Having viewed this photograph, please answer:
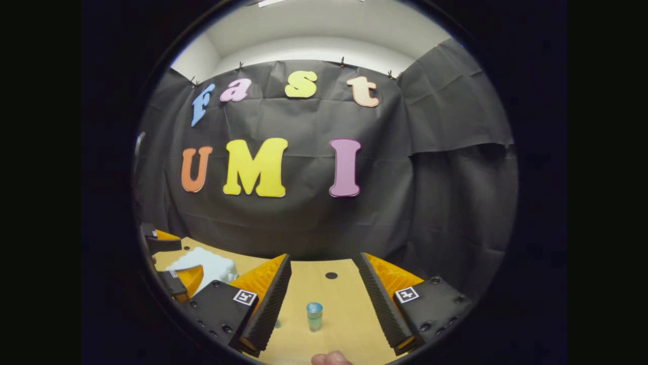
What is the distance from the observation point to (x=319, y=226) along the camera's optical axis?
0.860 metres

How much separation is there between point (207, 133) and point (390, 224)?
119.4cm

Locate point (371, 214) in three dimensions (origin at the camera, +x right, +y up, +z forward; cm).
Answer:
(28.0, -9.9, 89.2)

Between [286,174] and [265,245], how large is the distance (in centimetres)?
44.9

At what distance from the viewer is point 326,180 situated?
2.677 ft

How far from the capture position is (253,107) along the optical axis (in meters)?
0.746

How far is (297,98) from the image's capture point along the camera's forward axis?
784 millimetres

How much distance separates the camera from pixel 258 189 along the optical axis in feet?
2.612

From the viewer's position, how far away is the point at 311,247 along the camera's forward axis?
0.870 meters

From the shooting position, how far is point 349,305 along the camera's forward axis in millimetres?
468

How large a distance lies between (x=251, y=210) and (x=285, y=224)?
19.5 centimetres

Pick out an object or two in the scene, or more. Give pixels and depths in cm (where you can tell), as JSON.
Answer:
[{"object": "bottle", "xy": [314, 316], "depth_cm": 29.9}, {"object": "table", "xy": [344, 314], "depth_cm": 41.9}, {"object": "suitcase", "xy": [205, 265]}, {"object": "wall", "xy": [314, 222], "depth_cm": 85.3}]

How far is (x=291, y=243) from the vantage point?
85.7cm

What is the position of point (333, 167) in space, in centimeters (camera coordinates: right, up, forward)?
(6.6, 17.4, 81.8)

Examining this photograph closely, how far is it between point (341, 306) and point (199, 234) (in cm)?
88.2
